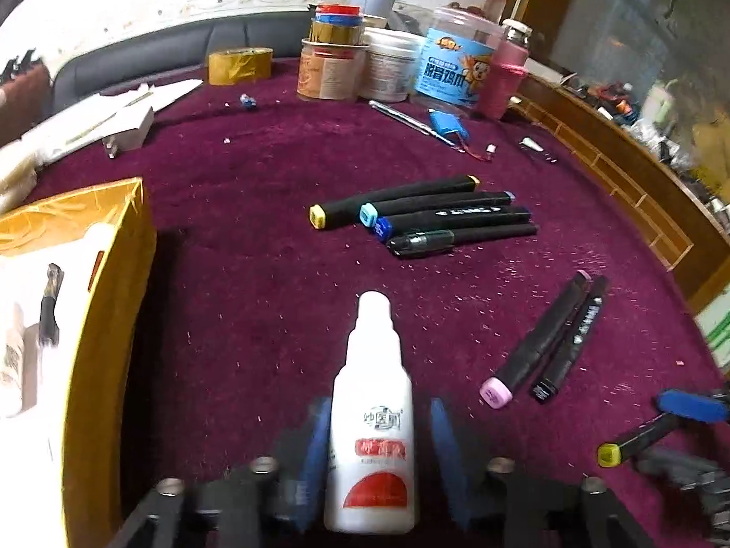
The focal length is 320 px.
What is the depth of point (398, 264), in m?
0.18
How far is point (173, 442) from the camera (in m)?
0.10
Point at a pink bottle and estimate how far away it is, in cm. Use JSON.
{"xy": [508, 60], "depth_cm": 32.7}
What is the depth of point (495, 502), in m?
0.07
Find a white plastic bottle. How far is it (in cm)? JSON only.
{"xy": [370, 490], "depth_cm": 8.8}
